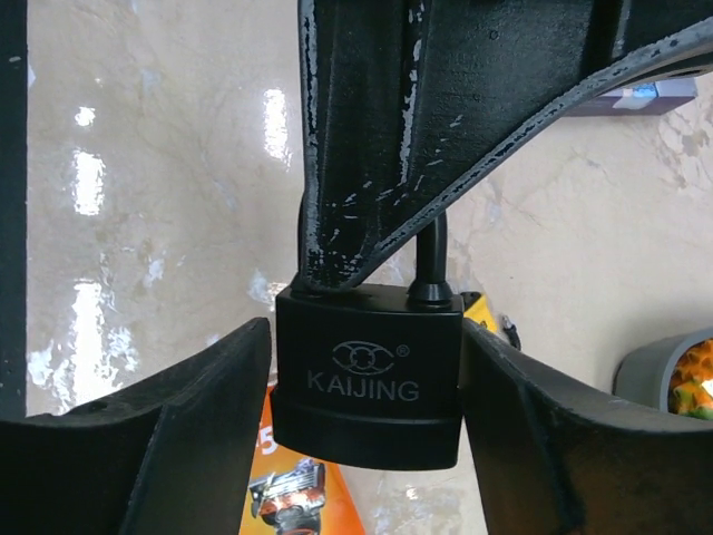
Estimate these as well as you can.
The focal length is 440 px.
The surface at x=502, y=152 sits 9.5 cm from the camera.
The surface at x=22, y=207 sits 26.8 cm from the camera.
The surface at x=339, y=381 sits 12.0 cm from the camera.
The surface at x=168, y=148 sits 29.8 cm from the camera.
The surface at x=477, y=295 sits 34.7 cm from the camera.
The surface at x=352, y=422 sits 11.9 cm from the camera.
